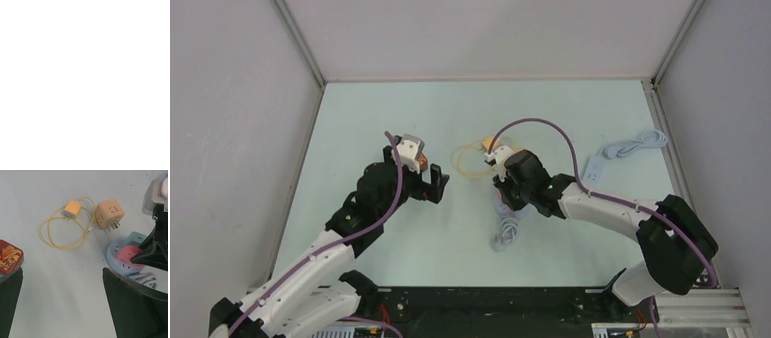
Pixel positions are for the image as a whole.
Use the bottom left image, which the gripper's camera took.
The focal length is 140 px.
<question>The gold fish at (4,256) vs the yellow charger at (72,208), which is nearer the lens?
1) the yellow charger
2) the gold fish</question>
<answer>2</answer>
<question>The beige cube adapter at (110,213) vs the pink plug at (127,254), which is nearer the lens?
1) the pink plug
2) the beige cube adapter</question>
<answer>1</answer>
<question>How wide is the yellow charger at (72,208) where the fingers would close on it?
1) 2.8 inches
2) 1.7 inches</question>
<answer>2</answer>
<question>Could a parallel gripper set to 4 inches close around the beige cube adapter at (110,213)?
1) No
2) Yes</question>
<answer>2</answer>
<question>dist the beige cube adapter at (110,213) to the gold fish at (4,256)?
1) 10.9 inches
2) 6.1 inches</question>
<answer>1</answer>
